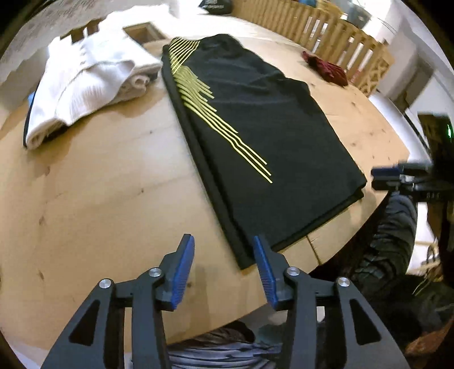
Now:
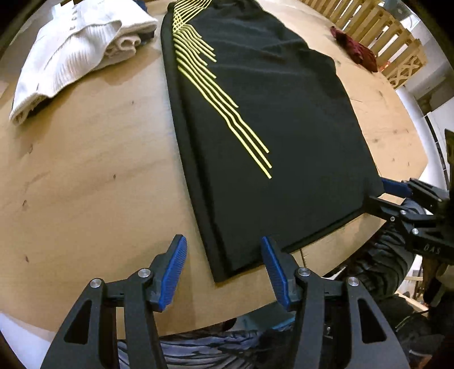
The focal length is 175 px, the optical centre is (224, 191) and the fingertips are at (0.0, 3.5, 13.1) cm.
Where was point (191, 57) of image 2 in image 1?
[193, 94]
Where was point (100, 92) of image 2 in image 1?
[117, 123]
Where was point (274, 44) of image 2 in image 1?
[258, 78]
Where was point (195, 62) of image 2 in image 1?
[197, 99]
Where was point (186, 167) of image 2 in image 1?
[204, 180]
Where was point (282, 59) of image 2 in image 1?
[266, 89]
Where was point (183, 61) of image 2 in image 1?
[187, 98]
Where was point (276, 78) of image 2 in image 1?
[264, 105]
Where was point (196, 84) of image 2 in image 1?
[202, 116]
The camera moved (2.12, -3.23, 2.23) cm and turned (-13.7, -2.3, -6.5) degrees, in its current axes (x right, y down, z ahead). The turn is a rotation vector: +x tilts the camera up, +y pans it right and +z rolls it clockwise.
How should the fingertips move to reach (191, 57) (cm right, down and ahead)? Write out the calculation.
In image 1: (193, 94)
Lens distortion: too large to triangulate
Depth ≈ 15.8 cm
Right of the camera ≈ -3.8 cm
Down from the camera ≈ -15.6 cm
From the fingertips = (right, down, depth) - fingertips = (-3.8, -15.6, 15.8) - (0.0, 3.5, 13.1) = (-3.8, -19.1, 2.7) cm
Is that point where the fingertips would close? no
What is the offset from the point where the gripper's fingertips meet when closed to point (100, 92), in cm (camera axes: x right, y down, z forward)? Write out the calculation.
In image 1: (117, 123)
Lens distortion: too large to triangulate
Depth ≈ 14.1 cm
Right of the camera ≈ -14.3 cm
Down from the camera ≈ -11.5 cm
From the fingertips = (right, down, depth) - fingertips = (-14.3, -11.5, 14.1) - (0.0, 3.5, 13.1) = (-14.3, -15.0, 1.0) cm
Is that point where the fingertips would close? no
